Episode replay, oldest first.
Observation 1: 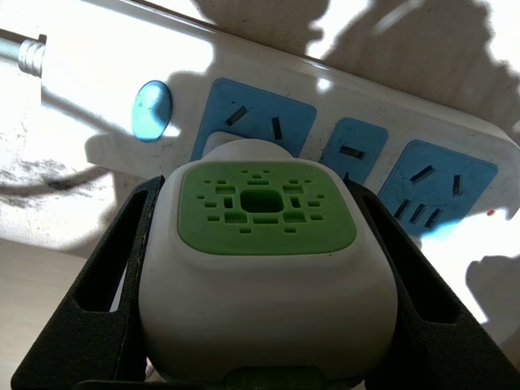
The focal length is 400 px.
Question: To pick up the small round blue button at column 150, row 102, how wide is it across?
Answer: 13 millimetres

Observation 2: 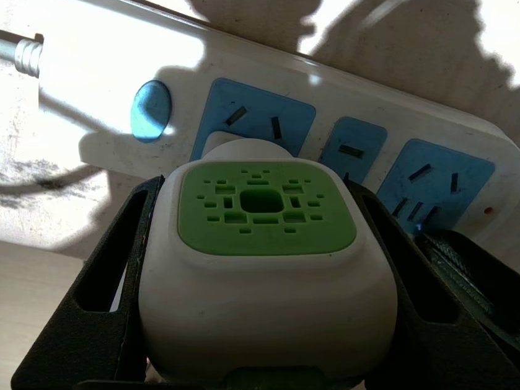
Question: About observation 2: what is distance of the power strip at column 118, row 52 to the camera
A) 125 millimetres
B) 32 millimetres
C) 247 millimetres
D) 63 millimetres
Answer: A)

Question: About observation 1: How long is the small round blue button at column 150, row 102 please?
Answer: 21 millimetres

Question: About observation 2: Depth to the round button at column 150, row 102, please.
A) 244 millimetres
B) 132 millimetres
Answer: B)

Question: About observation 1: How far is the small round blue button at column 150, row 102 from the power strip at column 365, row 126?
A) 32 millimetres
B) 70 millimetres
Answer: B)

